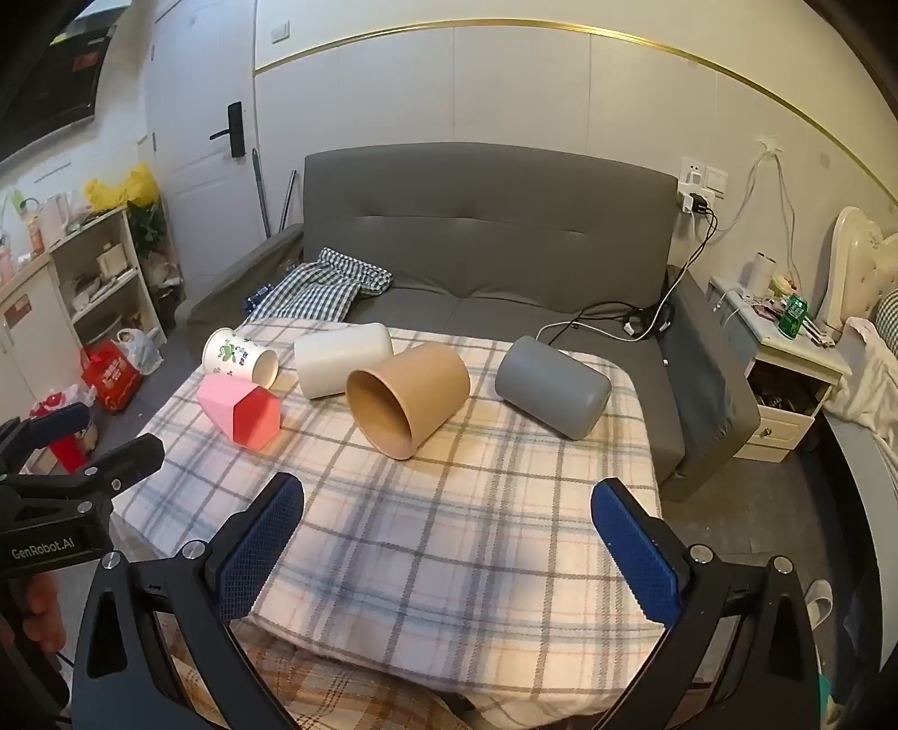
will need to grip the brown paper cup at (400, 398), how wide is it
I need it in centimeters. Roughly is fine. 7 cm.
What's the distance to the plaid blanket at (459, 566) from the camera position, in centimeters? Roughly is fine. 23 cm.
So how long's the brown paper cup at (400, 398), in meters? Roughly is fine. 0.12 m.
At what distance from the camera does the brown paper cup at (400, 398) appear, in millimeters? 259 mm.
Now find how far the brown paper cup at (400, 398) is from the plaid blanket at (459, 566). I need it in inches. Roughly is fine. 5 in.
